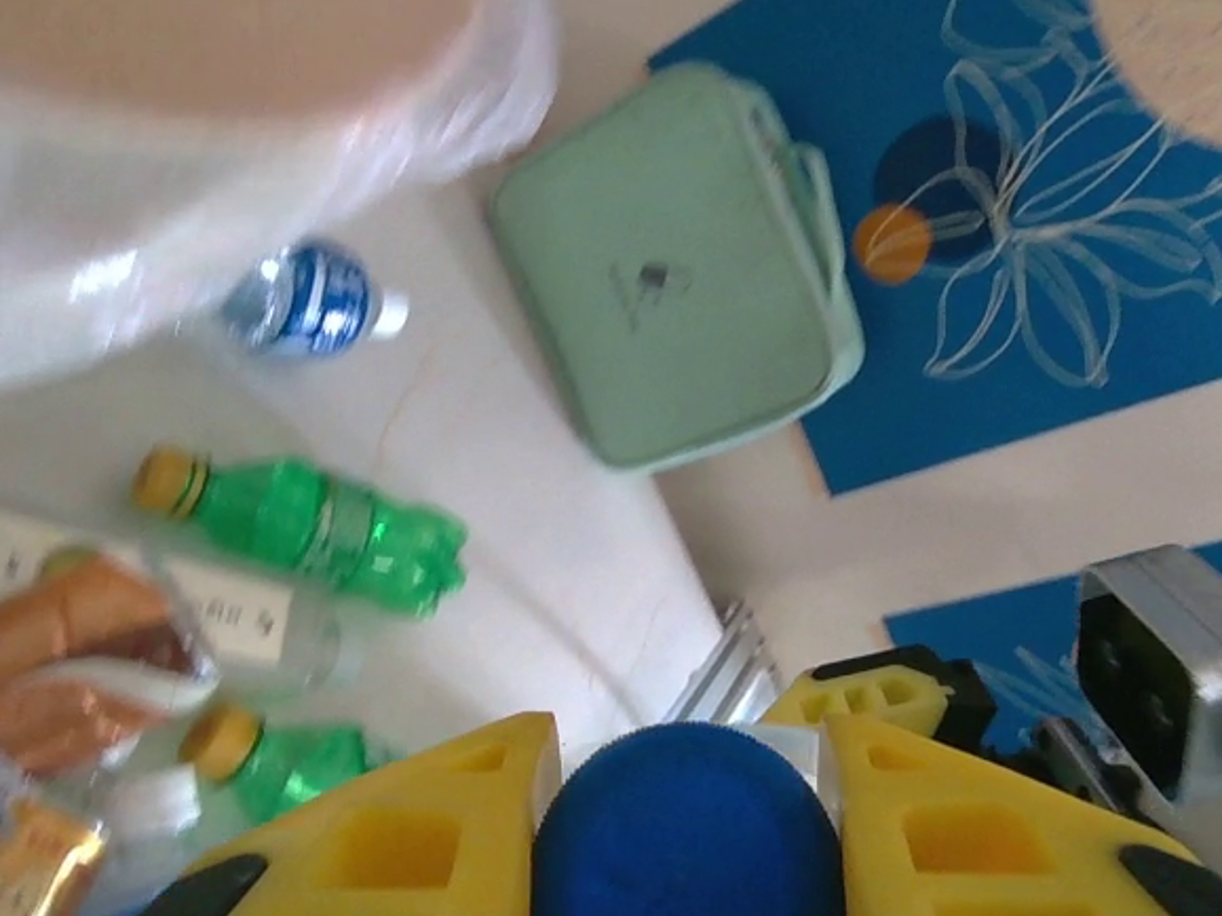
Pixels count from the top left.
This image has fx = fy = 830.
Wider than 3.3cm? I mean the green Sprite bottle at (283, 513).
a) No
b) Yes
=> b
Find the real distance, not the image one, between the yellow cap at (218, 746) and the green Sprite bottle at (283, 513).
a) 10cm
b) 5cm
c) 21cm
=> a
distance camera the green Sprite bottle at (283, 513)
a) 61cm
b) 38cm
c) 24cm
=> b
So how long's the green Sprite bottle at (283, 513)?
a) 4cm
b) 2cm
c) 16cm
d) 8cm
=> c
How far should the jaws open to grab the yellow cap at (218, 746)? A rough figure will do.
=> 3cm
